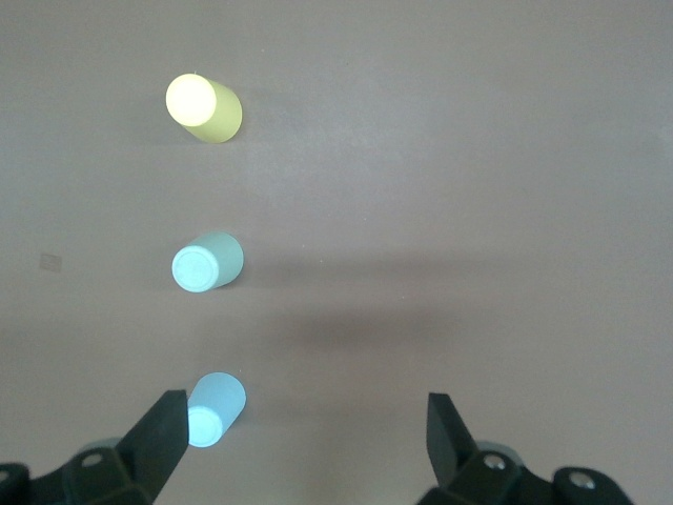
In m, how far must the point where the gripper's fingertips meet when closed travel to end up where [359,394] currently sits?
0.447

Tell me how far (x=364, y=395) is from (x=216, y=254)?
29.1 centimetres

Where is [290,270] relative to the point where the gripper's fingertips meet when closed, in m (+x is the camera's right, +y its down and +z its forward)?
(-0.056, -0.037, 0.397)

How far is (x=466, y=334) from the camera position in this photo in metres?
0.571

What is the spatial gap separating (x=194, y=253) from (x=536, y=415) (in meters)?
0.527

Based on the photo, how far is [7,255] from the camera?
56.3 centimetres

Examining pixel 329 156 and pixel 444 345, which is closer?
pixel 329 156

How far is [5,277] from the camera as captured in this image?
567mm

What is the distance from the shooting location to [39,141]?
21.25 inches

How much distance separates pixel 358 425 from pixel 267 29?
21.87 inches

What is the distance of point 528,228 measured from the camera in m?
0.549

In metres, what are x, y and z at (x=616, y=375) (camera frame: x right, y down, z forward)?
(0.398, 0.174, 0.578)

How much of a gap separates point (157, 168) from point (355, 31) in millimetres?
316

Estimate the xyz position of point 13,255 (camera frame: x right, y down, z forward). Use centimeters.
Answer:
(-45.5, 0.1, 56.2)

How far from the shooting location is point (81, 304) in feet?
1.876

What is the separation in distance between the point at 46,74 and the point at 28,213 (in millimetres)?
186

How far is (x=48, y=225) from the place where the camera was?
0.556m

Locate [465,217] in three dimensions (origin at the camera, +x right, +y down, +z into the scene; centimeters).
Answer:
(17.0, -5.0, 54.8)

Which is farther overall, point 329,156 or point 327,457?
point 327,457

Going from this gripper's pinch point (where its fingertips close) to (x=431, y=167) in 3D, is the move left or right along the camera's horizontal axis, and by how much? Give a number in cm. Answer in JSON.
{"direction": "right", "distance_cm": 13.3}

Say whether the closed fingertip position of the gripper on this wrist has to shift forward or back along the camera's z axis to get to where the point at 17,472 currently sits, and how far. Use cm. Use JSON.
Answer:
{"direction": "back", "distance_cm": 5.3}

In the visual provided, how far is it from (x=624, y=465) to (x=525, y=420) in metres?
0.167

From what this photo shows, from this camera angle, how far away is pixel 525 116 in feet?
1.732

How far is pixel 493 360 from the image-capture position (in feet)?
1.892

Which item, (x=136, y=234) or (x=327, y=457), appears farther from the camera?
(x=327, y=457)
